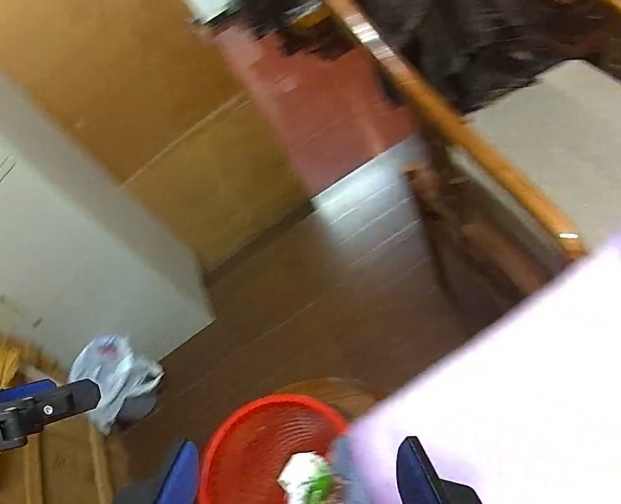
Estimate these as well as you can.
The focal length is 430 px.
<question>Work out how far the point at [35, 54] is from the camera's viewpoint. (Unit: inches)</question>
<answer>39.4in</answer>
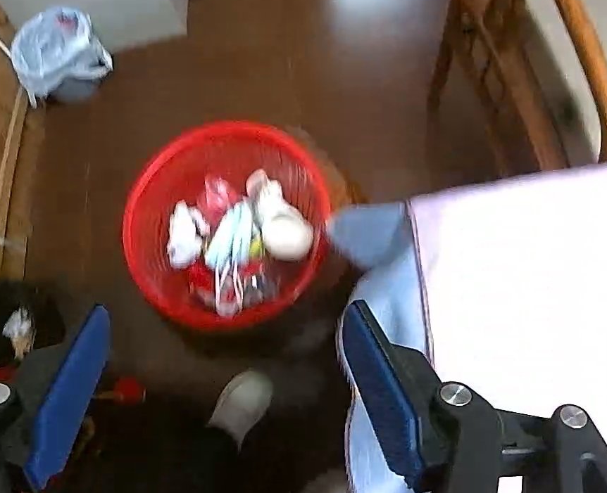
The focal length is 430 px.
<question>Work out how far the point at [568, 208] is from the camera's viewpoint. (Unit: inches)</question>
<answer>7.8in</answer>
